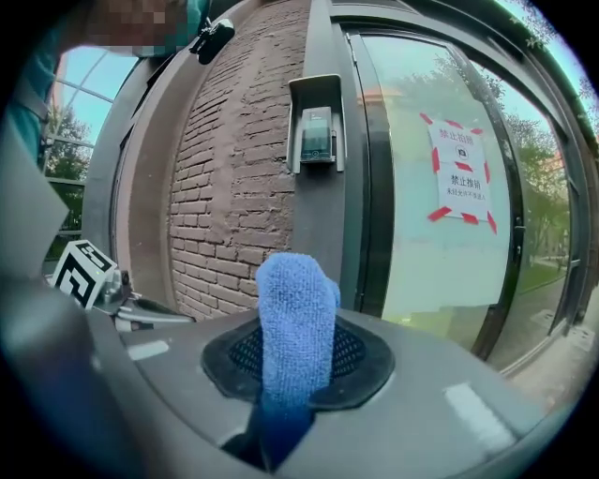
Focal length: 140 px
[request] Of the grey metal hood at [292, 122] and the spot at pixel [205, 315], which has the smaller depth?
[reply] the grey metal hood at [292, 122]
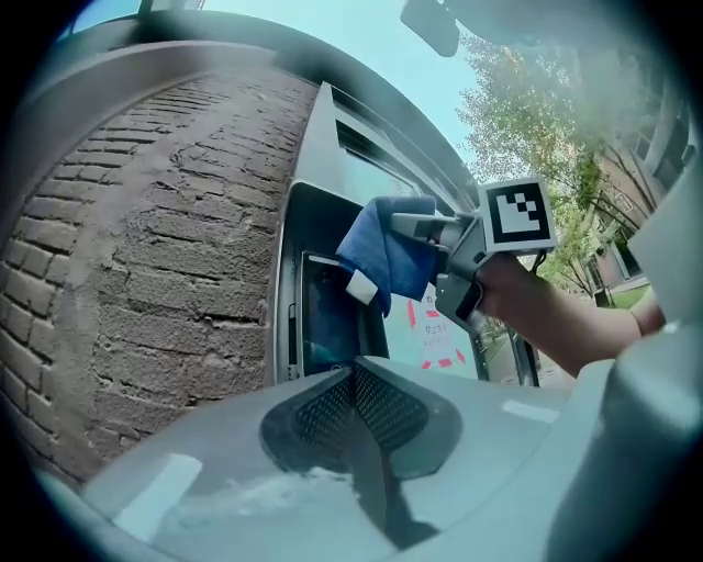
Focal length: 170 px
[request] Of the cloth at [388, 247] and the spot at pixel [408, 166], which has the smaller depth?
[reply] the cloth at [388, 247]
